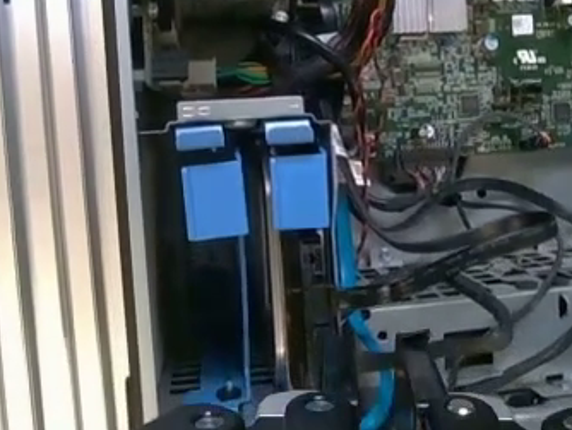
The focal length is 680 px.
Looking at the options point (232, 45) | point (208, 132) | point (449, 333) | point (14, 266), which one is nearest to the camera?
point (208, 132)

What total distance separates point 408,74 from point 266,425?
0.987ft

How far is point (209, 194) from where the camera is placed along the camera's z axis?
237 mm

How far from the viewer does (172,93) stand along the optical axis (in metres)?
0.262

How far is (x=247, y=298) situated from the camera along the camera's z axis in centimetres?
28.1

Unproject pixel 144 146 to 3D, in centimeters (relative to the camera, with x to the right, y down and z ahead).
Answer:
(-4.9, -2.4, 23.7)

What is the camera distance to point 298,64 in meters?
0.322

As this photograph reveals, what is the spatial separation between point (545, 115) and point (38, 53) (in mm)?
293

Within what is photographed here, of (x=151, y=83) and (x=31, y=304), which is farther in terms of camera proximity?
(x=31, y=304)

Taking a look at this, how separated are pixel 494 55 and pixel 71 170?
25.0cm

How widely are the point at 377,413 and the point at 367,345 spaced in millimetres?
54

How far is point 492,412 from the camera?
0.104 meters

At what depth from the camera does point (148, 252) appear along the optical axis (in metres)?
0.231

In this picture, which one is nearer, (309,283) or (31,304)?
(309,283)

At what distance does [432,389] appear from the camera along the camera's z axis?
115mm

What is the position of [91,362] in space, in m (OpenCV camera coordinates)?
(-0.109, 0.082, 0.394)

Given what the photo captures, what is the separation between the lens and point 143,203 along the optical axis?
22.5 cm

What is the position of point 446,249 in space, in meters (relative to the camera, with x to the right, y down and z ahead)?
(0.094, 0.020, 0.397)

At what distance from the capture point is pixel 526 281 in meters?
0.332

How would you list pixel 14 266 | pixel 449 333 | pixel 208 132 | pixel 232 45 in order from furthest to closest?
pixel 14 266, pixel 232 45, pixel 449 333, pixel 208 132

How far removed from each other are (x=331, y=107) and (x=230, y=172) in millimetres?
111

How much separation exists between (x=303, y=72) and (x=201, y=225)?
4.57 inches

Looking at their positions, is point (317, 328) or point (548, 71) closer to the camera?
point (317, 328)
